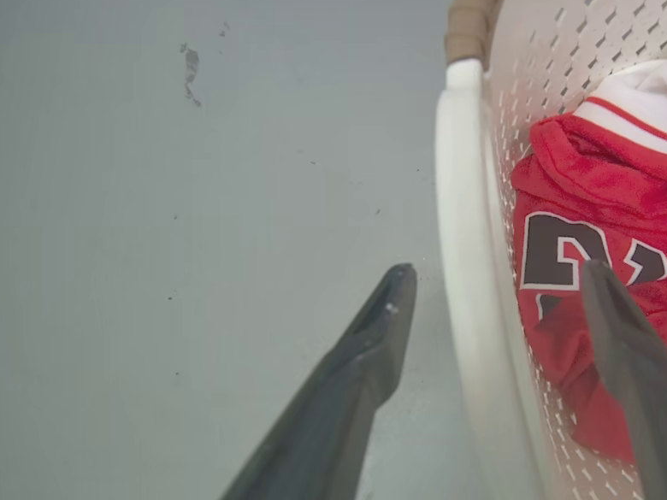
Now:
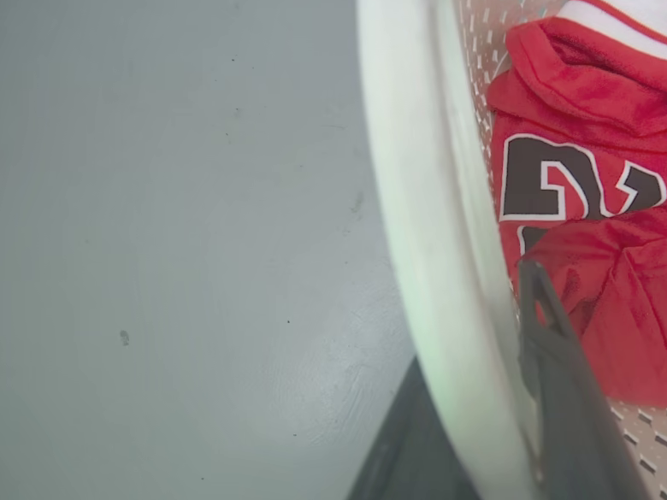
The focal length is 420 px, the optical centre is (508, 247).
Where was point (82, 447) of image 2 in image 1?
out of view
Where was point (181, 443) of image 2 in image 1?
out of view
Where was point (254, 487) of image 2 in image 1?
out of view
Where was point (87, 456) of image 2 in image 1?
out of view
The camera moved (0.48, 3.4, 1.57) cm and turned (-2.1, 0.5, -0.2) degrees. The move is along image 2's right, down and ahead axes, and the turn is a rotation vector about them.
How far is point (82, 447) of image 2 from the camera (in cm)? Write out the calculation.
In image 1: out of view, so can't triangulate
Depth by eye ≈ 26.4 cm
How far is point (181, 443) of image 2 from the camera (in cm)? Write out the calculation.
In image 1: out of view, so can't triangulate
Depth by eye ≈ 26.4 cm
